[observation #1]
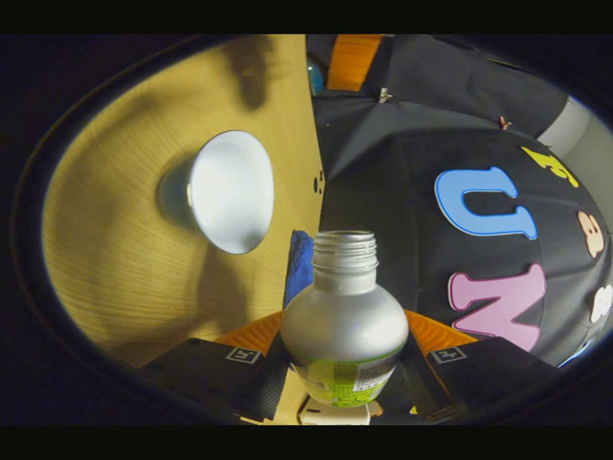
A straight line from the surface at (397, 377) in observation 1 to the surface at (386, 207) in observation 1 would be 51.7 cm long.
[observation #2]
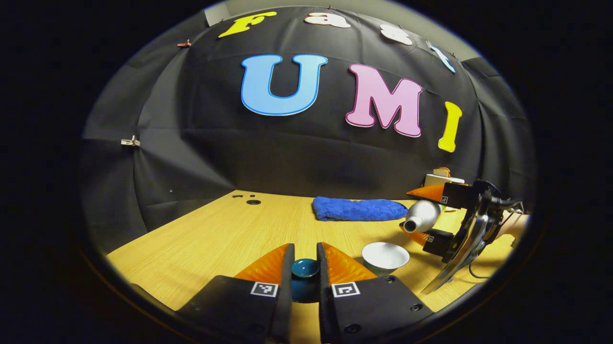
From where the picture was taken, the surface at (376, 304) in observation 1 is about 8.9 cm away.
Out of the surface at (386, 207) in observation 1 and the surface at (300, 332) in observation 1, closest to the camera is the surface at (300, 332) in observation 1.
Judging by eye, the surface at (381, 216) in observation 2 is 42.1 cm from the camera.
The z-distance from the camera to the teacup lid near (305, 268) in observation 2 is 9.8 cm.
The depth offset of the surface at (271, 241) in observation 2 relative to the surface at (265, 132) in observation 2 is -25.3 cm.
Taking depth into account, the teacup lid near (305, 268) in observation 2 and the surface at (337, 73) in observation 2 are 64.4 cm apart.
